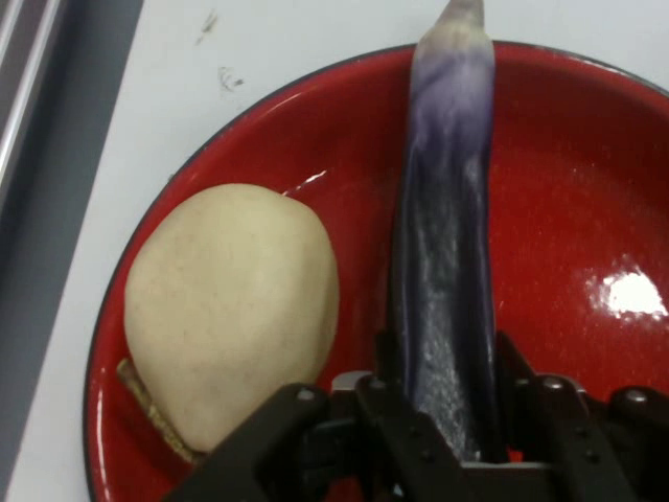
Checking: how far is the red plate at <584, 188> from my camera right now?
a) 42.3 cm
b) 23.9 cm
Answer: b
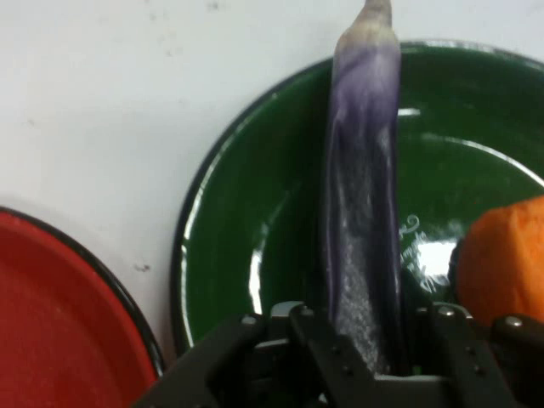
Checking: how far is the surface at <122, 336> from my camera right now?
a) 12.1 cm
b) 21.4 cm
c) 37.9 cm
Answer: b
